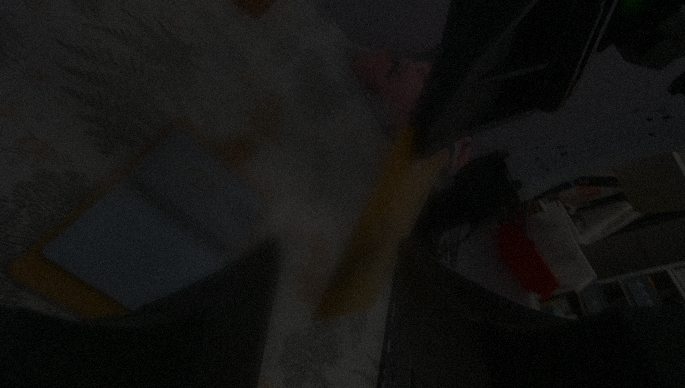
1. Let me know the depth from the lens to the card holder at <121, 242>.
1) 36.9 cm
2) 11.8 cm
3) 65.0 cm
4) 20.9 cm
4
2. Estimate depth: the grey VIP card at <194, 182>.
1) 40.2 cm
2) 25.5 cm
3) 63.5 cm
2
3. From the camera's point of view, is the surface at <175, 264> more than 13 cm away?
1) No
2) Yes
2
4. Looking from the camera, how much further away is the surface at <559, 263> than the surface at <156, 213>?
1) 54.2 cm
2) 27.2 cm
1
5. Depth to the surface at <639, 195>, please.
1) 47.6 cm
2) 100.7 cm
2
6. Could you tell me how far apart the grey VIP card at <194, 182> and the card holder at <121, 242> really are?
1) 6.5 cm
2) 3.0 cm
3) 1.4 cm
1
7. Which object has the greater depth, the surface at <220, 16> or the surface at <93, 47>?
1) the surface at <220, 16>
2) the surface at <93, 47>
1
